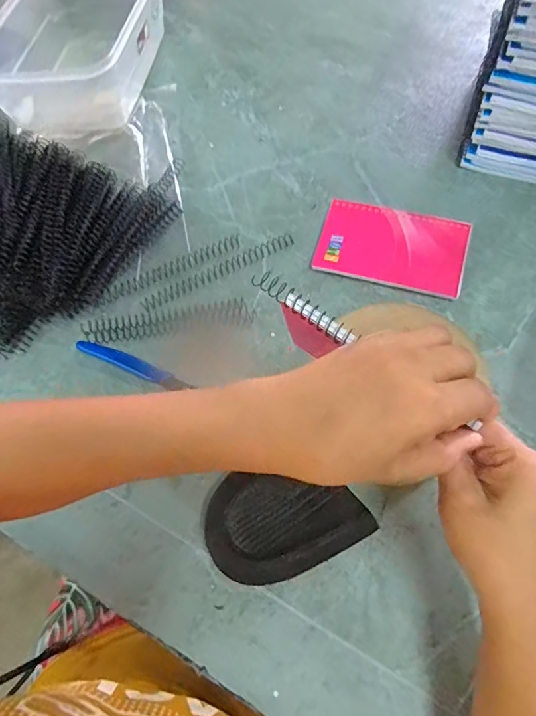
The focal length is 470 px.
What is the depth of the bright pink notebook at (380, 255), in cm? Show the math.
Endpoints: (319, 234), (465, 264)
Actual span ≈ 13.6 cm
Span in the image = √((465 - 319)² + (264 - 234)²) = 149 px
Depth = focal length × actual span / span in the image = 470 × 13.6 / 149 = 42.9 cm
